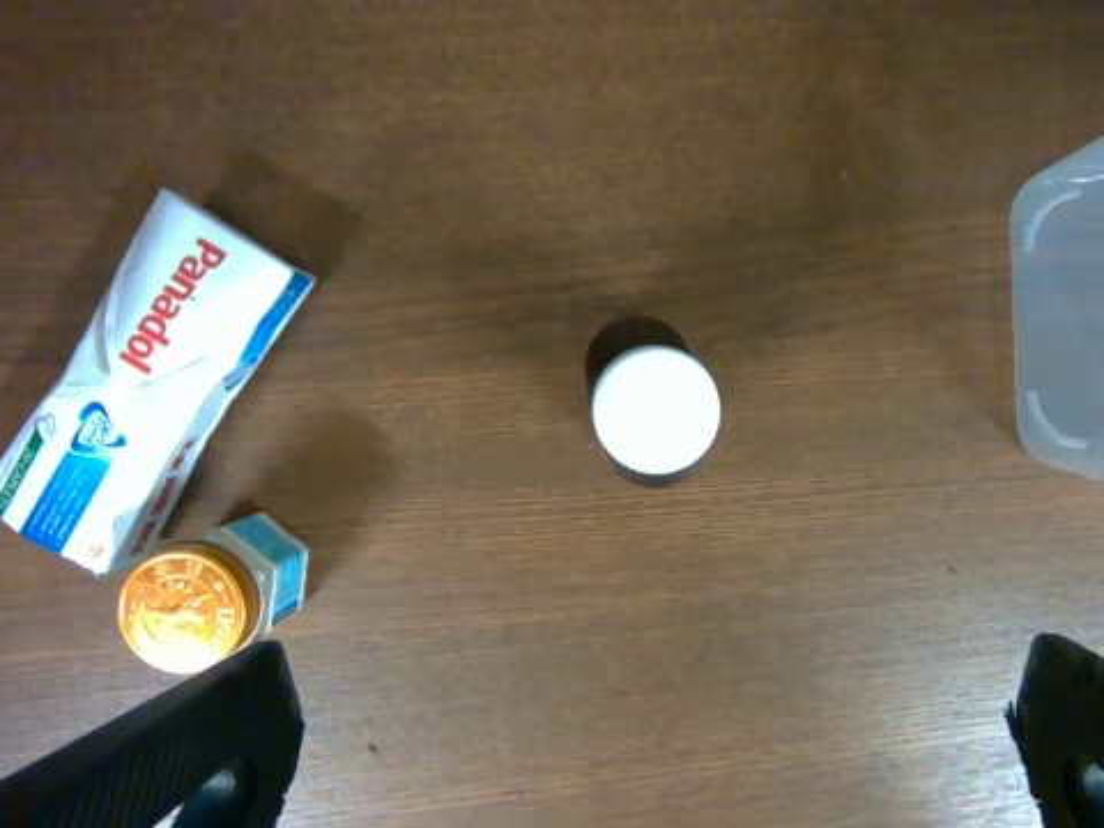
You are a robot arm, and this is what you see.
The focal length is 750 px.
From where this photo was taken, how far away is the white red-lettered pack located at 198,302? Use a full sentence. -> From the viewpoint of this photo, the white red-lettered pack located at 198,302 is 24 centimetres away.
